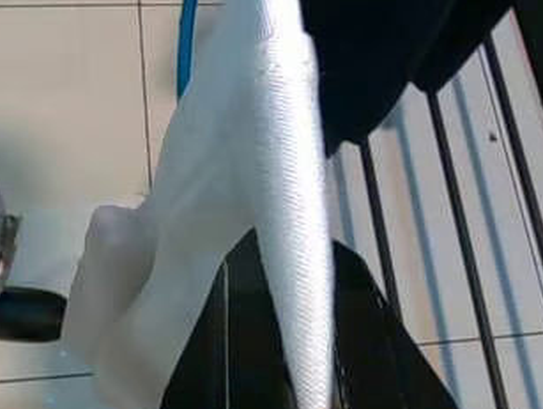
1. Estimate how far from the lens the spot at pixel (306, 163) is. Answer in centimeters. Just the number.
7.3
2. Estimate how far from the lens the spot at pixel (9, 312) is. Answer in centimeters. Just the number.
82.2
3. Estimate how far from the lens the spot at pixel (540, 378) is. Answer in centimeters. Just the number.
97.6
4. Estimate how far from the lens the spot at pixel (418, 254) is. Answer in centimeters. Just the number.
99.8
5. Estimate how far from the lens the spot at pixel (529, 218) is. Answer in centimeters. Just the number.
104.3
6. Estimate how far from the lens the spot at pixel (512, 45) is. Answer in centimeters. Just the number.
115.0
